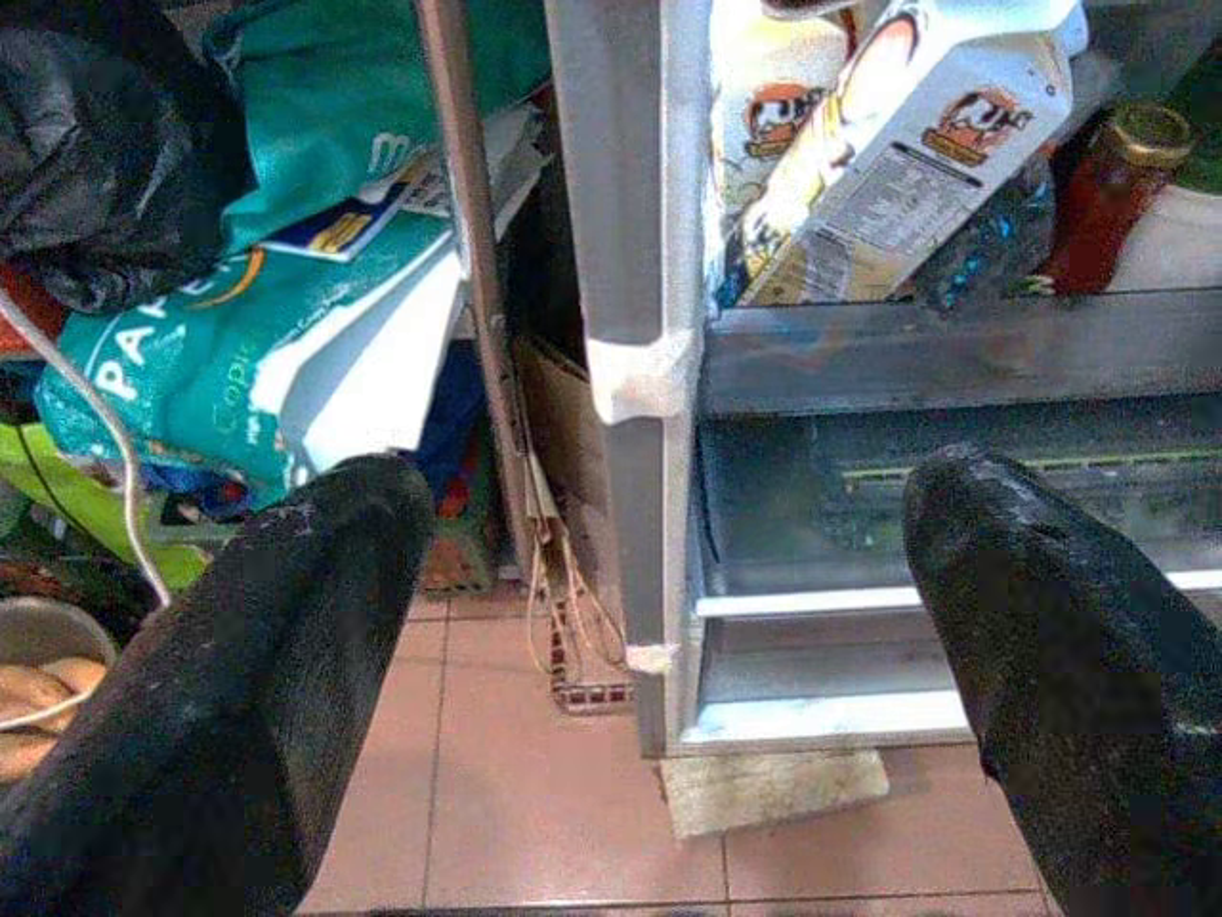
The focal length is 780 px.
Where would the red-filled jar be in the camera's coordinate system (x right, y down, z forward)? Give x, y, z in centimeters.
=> 24.4, -14.5, 34.9
